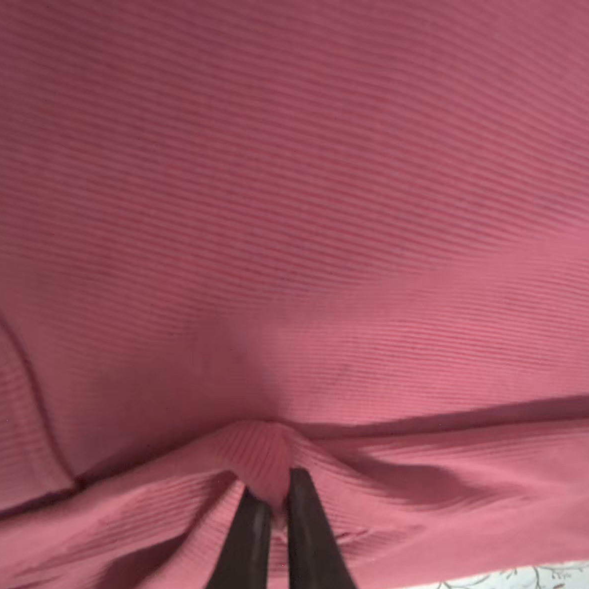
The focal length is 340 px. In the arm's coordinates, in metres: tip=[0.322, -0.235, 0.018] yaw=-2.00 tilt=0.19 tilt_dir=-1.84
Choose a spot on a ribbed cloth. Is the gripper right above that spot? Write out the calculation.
Ribbed cloth: at (395, 246)
Where the gripper would land: (274, 451)
Error right in the image ~ 0.030 m
Error up in the image ~ 0.062 m
Image right, in the arm's axes = (cos(yaw), sin(yaw)) = (cos(-2.00), sin(-2.00)) = (-0.416, -0.909)
Image up, in the arm's axes = (-sin(yaw), cos(yaw)) = (0.909, -0.416)
Move = error right * image right + error up * image up = 0.030 * (-0.416, -0.909) + 0.062 * (0.909, -0.416) = (0.044, -0.053) m
Goal = tip + move = (0.322, -0.235) + (0.044, -0.053) = (0.366, -0.288) m
Distance to move = sqrt(0.044**2 + (-0.053)**2) = 0.069 m
Lined up (within 0.02 m)? 0.069 >= 0.02, so no
